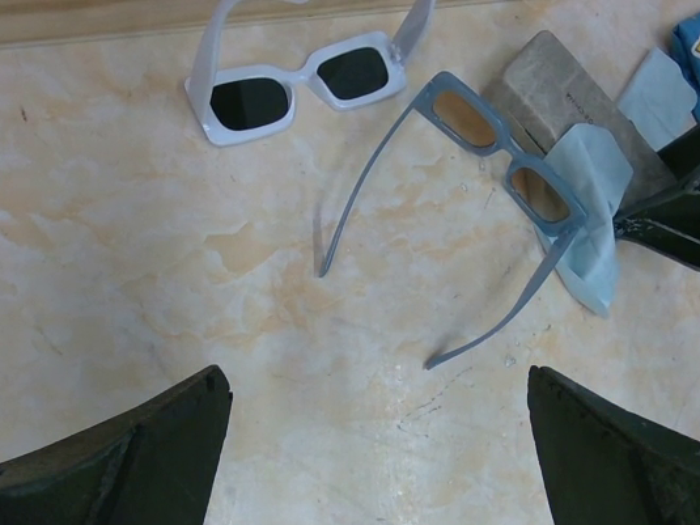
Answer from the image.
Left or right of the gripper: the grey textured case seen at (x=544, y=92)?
right
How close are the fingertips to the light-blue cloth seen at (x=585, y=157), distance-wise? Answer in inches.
11.4 inches
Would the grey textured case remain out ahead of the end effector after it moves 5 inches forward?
yes
